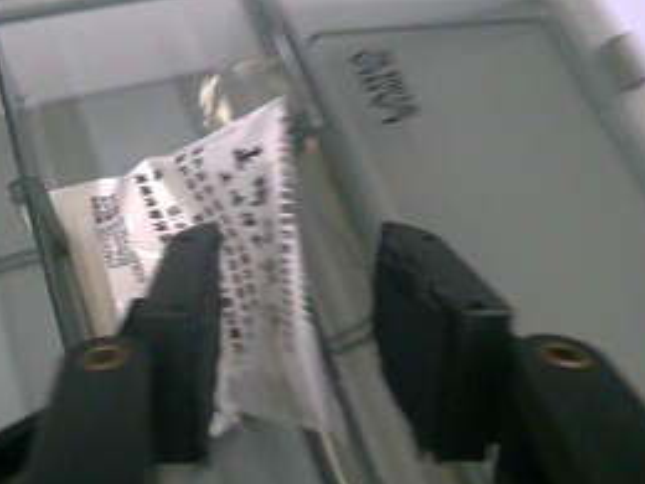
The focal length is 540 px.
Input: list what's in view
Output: A printed packet, a clear compartmented container, a grey panel with dark markings, and two gripper fingers.
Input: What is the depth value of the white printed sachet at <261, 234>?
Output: Approximately 11.1 cm.
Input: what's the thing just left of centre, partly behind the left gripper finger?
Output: a white packet with black print
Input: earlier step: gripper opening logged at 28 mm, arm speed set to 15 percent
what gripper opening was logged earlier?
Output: 28 mm
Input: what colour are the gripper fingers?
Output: black
